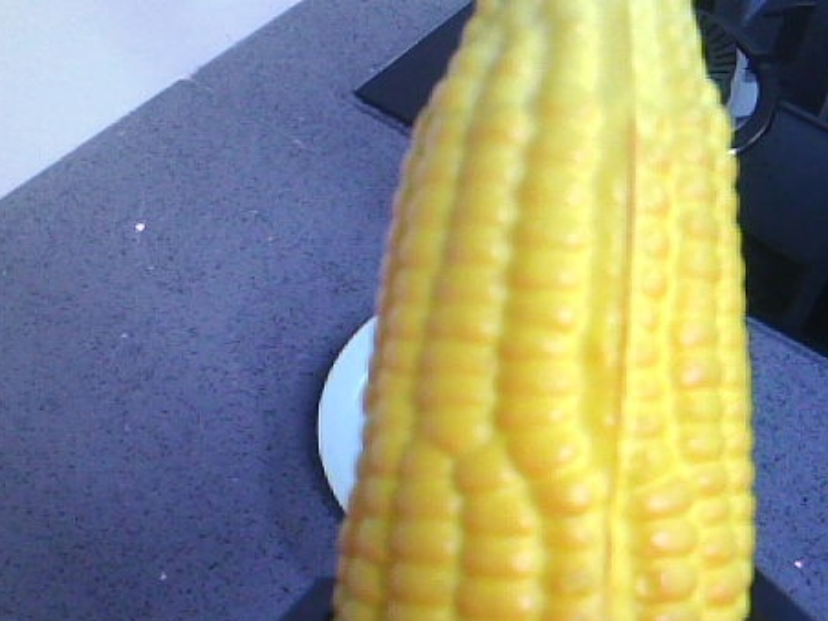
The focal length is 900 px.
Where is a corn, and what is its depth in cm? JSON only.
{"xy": [544, 576], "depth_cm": 8.4}
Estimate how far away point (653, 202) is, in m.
0.090
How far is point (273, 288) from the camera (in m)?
0.554
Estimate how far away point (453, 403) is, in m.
0.088
